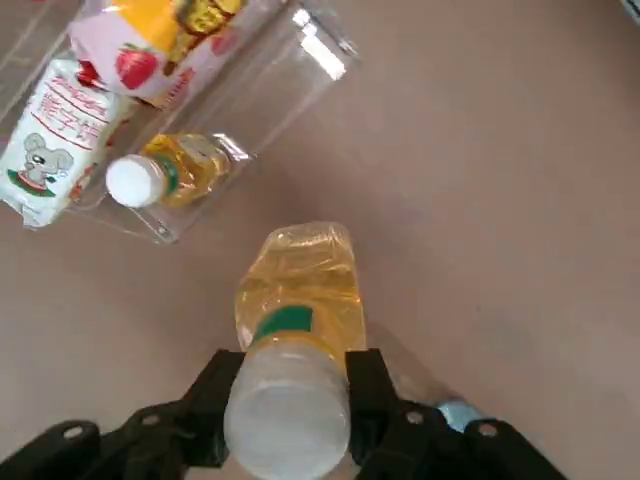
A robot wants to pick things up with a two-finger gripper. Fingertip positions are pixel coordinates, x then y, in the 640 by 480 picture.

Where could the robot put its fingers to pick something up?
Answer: [[143, 139], [165, 211]]

